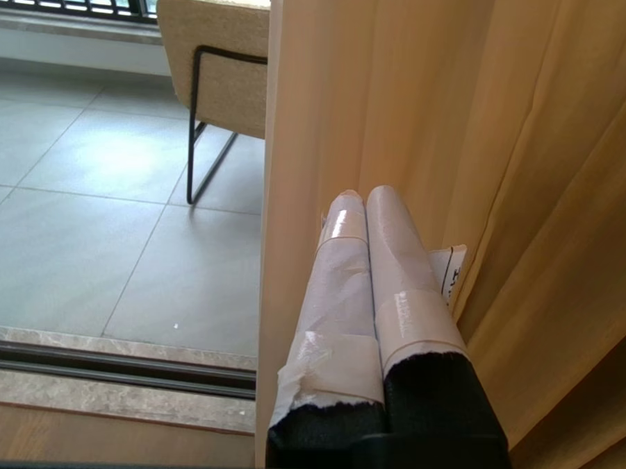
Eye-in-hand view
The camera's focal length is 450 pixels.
**In three-dimensional space, how far apart are the curtains at 327,87 and the spot at 71,132? Measure in meters.**
1.98m

**How far from the camera would you say the curtains at 327,87 is? Measure in meters.**
0.34m

**What is the distance between the camera and the spot at 185,206? Measure in meters.**
1.73m

